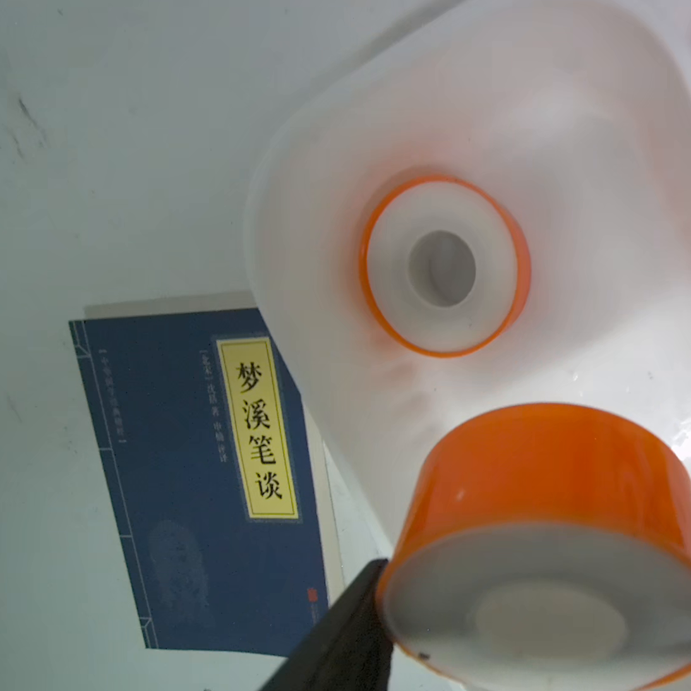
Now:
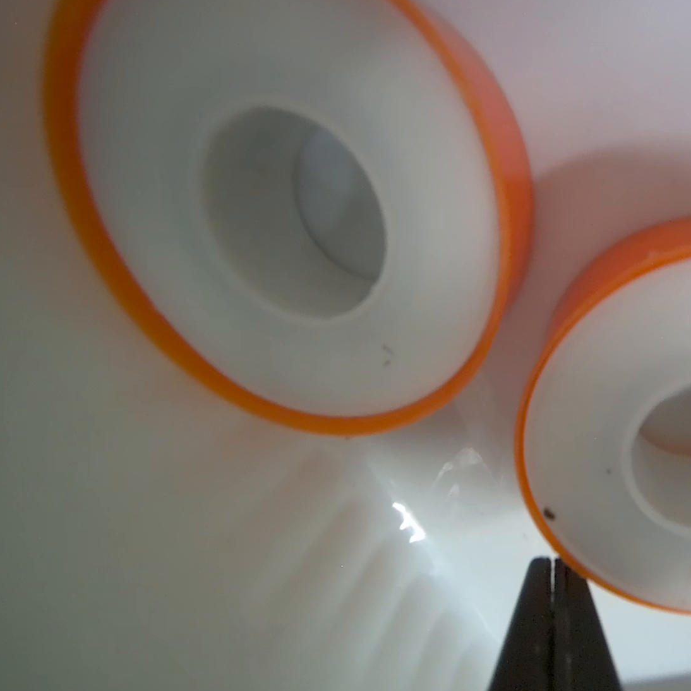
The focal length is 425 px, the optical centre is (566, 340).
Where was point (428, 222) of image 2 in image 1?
[494, 268]
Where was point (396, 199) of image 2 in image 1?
[483, 261]
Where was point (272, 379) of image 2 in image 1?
[422, 337]
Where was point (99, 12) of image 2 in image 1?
[391, 205]
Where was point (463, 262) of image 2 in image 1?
[506, 282]
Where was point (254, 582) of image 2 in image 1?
[396, 443]
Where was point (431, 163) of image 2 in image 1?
[497, 248]
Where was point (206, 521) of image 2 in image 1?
[380, 407]
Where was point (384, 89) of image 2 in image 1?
[483, 226]
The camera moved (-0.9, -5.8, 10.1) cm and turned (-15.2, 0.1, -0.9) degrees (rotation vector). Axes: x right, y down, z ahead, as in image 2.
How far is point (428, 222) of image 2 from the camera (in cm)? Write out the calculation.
In image 1: (494, 268)
Lens distortion: small, but non-square pixels can throw off triangulation
Estimated depth ≈ 6.3 cm
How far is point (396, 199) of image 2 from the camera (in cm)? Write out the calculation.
In image 1: (483, 261)
Lens distortion: small, but non-square pixels can throw off triangulation
Estimated depth ≈ 6.3 cm
